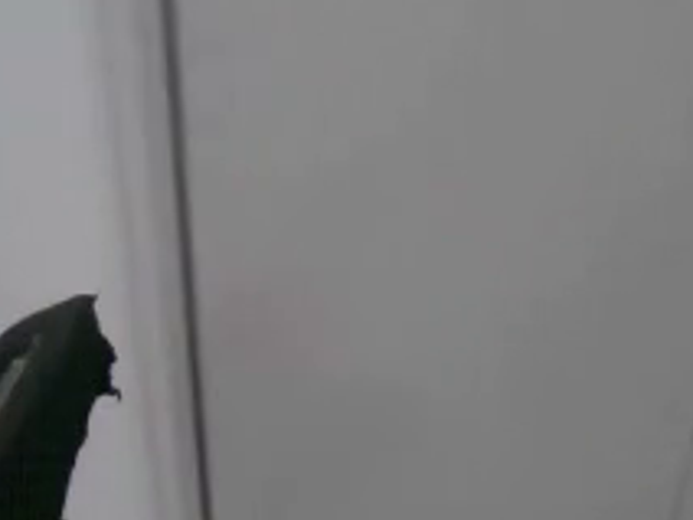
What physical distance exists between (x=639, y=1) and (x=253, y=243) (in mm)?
161

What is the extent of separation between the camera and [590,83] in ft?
1.280

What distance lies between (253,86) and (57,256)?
324mm

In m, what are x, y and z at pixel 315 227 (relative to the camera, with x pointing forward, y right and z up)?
(0.386, -0.011, 0.011)

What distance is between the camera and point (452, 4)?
0.362 metres

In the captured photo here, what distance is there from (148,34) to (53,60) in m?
0.279

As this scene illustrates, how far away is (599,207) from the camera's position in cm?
41.7

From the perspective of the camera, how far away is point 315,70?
0.359m

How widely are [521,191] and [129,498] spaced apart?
0.432 m

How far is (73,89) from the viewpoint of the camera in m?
0.604

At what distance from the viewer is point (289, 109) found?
363 millimetres

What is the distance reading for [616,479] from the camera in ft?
1.639

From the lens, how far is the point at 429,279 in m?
0.411

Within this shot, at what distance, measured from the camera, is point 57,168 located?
619mm

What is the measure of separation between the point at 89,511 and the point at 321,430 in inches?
13.55

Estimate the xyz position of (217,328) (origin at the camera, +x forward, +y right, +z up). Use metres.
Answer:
(0.395, -0.047, -0.026)

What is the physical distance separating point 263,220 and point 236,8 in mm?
74

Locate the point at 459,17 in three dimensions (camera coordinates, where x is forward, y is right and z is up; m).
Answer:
(0.364, 0.038, 0.080)
